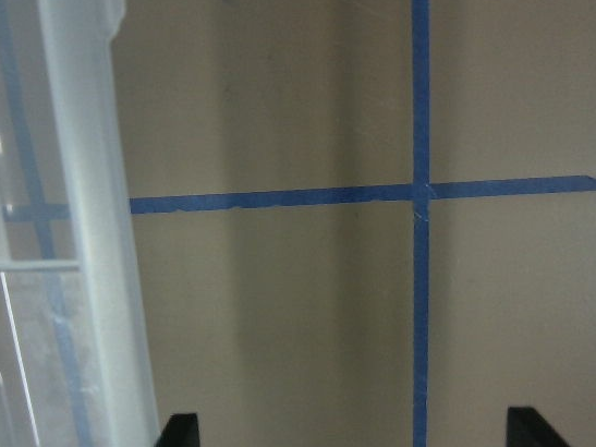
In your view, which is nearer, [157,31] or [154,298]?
[157,31]

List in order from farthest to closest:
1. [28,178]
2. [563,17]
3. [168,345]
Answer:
1. [168,345]
2. [28,178]
3. [563,17]

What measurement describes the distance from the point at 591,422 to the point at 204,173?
32.0 cm

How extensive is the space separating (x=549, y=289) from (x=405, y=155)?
132 millimetres

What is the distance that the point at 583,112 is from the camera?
0.300m

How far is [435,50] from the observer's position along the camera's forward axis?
11.57 inches

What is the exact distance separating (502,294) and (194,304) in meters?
0.203

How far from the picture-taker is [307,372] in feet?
1.132

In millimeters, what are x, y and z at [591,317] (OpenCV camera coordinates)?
(196, 63, 332)

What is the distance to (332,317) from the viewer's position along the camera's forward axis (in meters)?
0.335

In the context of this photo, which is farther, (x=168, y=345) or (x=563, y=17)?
(x=168, y=345)

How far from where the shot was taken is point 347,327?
0.336m

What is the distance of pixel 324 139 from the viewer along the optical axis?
307 millimetres

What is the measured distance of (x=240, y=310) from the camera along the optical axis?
1.098 feet

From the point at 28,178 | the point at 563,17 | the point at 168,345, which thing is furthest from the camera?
the point at 168,345

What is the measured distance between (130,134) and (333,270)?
0.495ft

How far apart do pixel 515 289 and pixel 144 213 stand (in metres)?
0.244

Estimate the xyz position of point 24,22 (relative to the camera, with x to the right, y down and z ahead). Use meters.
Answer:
(-0.155, -0.114, 0.295)

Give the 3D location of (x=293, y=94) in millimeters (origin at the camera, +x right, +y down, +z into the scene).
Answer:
(-2, -76, 302)

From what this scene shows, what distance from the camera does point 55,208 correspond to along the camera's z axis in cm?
32.0

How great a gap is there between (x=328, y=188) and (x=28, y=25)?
19.6 cm

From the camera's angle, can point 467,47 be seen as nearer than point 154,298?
Yes

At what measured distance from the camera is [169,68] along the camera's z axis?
0.299m
